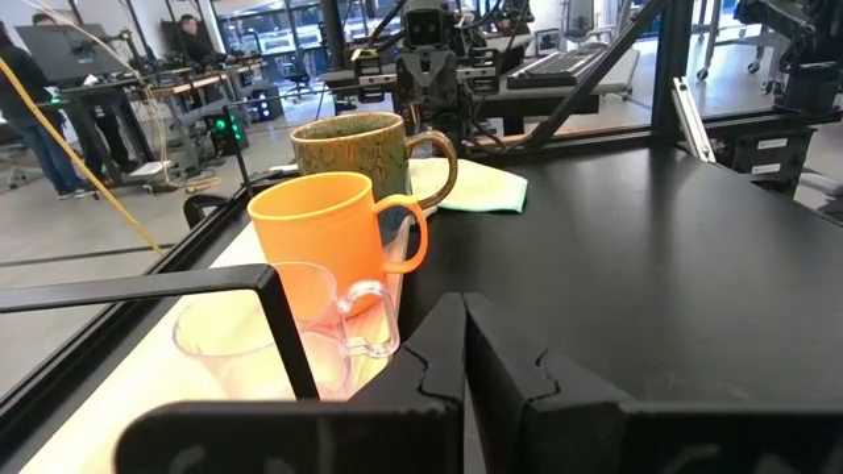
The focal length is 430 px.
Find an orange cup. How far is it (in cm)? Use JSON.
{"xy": [311, 241], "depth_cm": 26.5}
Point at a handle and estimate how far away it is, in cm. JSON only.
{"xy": [414, 142], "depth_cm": 37.7}
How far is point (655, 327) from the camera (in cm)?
32.0
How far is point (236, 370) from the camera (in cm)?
15.8
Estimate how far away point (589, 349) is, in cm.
31.0
